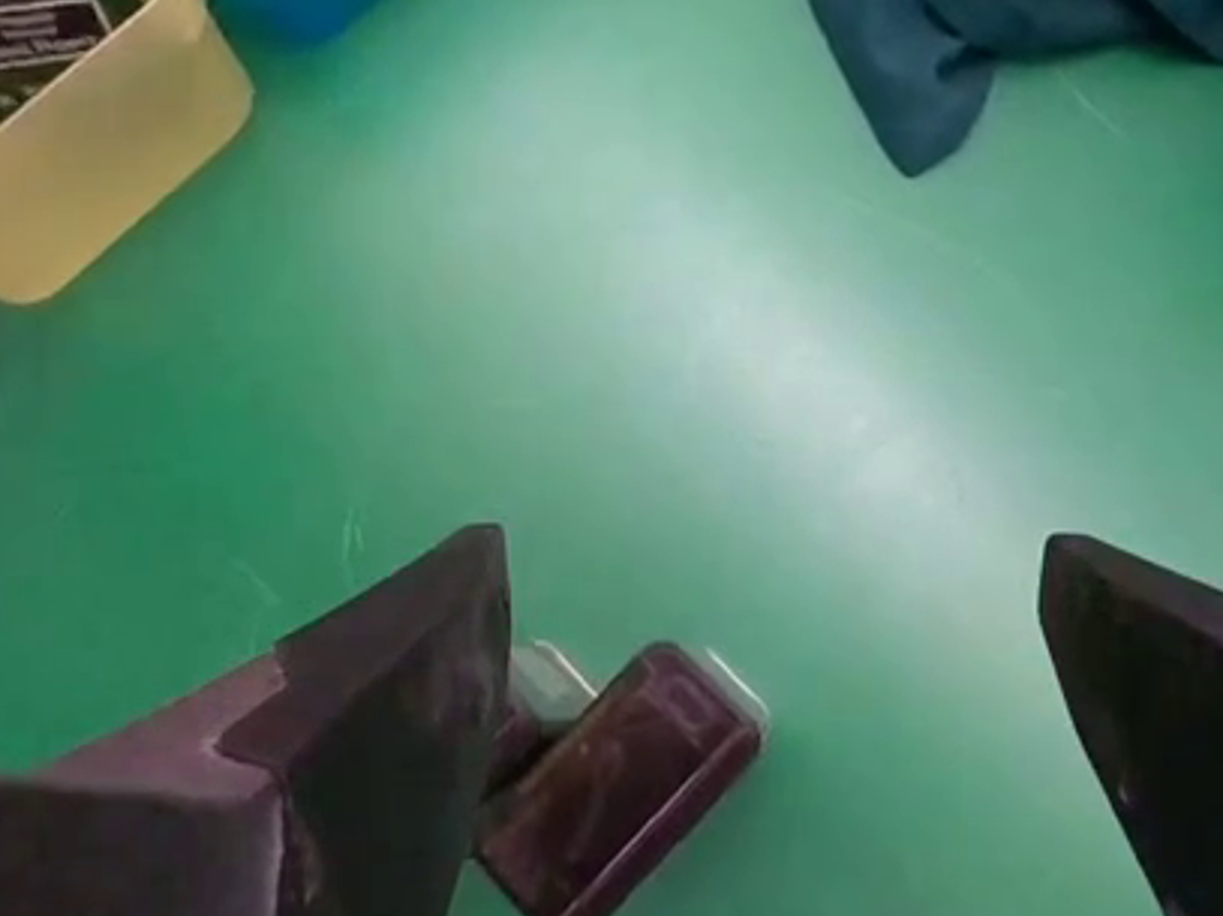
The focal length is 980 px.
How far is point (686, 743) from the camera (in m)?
0.193
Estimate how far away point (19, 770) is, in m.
0.288
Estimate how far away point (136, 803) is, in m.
0.046
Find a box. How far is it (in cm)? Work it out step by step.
Pixel: (623, 770)
Edges: (566, 734), (675, 842)
Span in the image = sqrt((675 - 566)^2 + (842 - 734)^2) = 153 px
True span ≈ 3.0 cm
Depth = focal length * true span / span in the image = 980 * 3.0 / 153 = 19.2 cm
